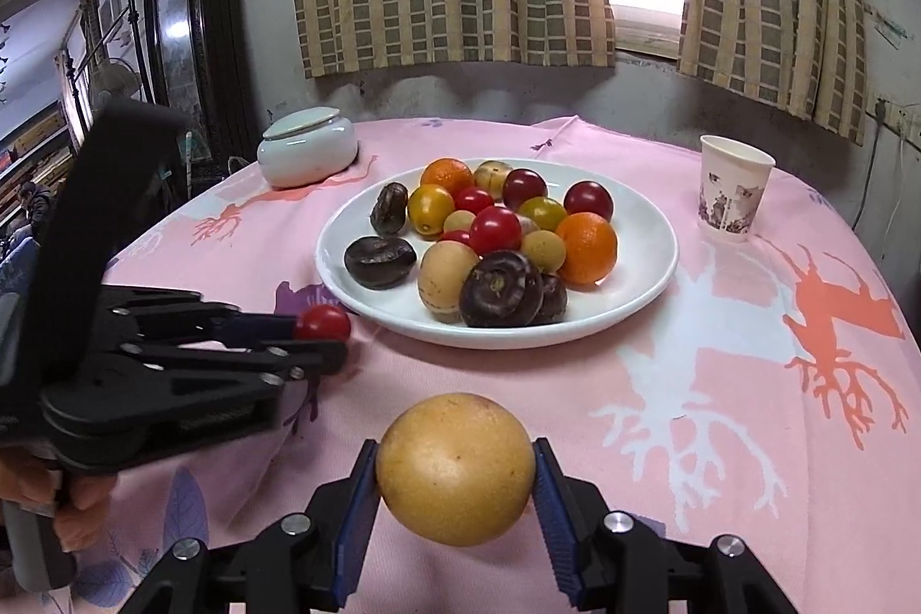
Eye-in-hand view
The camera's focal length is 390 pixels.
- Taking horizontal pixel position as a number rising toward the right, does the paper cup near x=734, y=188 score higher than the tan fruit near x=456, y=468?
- yes
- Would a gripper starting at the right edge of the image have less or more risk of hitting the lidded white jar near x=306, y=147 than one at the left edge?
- less
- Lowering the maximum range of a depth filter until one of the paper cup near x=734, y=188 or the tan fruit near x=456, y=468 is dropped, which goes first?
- the paper cup
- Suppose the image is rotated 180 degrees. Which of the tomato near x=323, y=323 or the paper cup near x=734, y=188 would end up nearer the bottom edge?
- the paper cup
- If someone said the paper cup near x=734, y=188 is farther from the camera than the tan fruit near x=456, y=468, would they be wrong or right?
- right
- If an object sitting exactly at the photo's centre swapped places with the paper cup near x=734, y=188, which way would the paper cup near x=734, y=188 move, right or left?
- left
